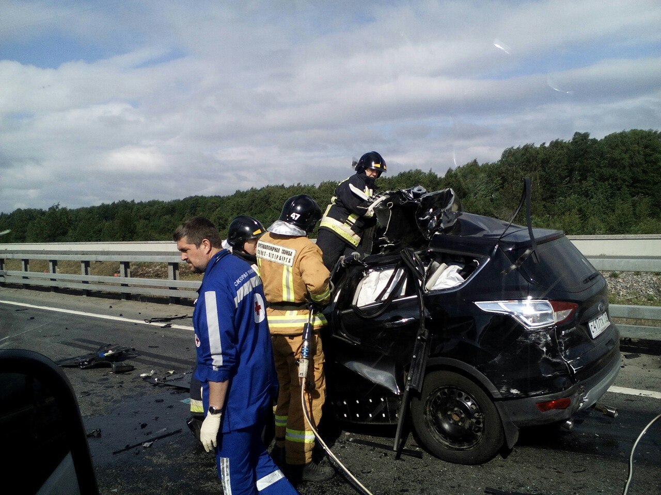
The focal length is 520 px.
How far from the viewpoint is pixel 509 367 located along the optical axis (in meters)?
3.42

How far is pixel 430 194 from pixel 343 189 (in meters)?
1.85

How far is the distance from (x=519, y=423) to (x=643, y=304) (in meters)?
7.50

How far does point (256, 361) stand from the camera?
9.46 feet

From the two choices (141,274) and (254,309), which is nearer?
(254,309)

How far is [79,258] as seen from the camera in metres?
13.3

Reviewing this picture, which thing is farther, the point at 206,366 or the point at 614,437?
the point at 614,437

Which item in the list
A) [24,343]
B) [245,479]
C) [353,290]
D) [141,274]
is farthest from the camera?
[141,274]

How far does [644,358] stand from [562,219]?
674 centimetres

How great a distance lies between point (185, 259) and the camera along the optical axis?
128 inches

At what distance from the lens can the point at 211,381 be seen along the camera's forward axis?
269cm

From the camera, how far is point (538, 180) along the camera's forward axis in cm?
910

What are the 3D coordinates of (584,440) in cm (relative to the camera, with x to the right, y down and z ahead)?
(197, 149, 402)

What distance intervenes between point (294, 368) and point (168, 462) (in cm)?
124

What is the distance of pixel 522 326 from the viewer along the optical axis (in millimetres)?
3396

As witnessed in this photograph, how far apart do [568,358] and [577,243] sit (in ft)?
29.3

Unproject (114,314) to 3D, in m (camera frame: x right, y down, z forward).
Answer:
(-4.42, 1.37, 10.66)

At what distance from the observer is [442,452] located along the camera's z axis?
148 inches

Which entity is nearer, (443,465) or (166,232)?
(443,465)

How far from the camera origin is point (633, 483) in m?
3.31

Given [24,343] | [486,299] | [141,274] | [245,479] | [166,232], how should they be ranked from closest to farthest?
[245,479] → [486,299] → [24,343] → [141,274] → [166,232]

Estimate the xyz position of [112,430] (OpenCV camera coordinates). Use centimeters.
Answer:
(-198, 167, 473)

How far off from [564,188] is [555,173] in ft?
4.13
